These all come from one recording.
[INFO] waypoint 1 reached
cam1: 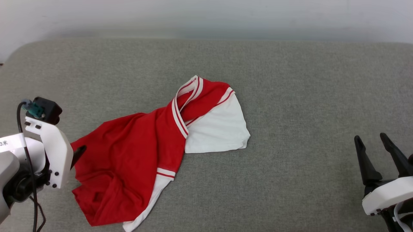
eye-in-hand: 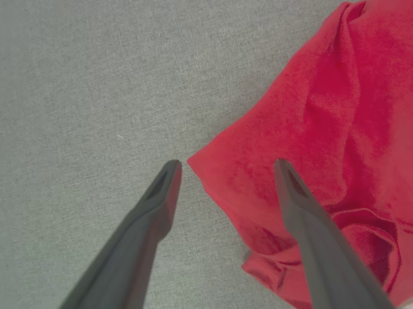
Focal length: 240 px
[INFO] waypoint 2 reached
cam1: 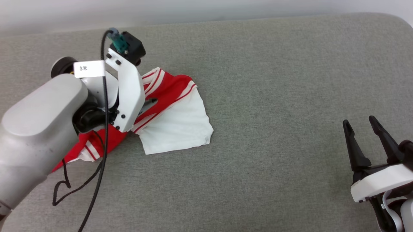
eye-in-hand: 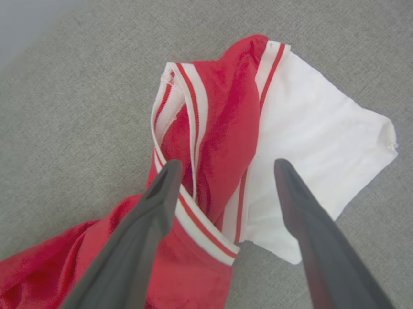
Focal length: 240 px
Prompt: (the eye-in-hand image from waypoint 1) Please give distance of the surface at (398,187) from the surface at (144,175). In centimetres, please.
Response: 18.6

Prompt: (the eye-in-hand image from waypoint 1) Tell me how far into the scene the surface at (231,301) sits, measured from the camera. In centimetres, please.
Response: 18.7

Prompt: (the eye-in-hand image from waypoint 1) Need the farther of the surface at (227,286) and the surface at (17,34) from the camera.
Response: surface at (17,34)

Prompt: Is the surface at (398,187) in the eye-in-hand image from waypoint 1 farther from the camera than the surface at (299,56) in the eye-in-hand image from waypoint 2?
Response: no

